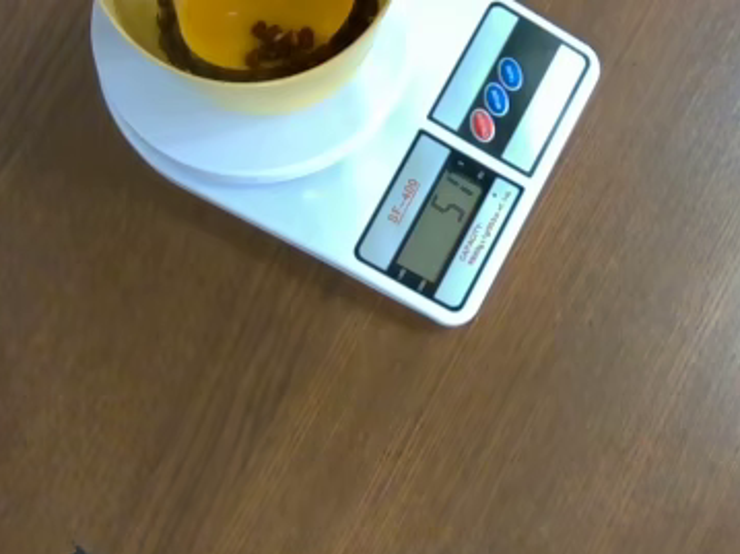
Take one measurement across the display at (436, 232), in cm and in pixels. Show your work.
Physical size ≈ 5.0 cm
Edge pixels: (415, 272), (466, 178)
Size in the image = √((466 − 415)² + (272 − 178)²) = 107 px
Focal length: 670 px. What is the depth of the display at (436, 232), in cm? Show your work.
Depth = focal length × physical size / size in the image = 670 × 5.0 / 107 = 31.3 cm
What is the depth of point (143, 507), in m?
0.309
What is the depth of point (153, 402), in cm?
31.4
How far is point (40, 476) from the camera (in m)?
0.310
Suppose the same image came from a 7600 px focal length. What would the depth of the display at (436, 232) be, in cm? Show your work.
Depth = focal length × physical size / size in the image = 7600 × 5.0 / 107 = 355.1 cm
